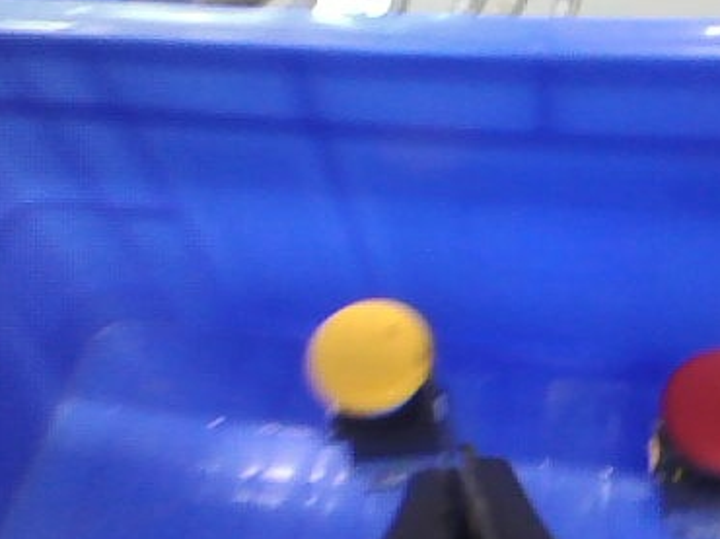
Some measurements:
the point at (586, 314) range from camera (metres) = 0.319
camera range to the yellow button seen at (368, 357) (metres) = 0.284
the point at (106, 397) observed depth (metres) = 0.382
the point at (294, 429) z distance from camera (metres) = 0.358
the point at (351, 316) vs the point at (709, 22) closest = point at (709, 22)
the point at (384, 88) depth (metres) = 0.256
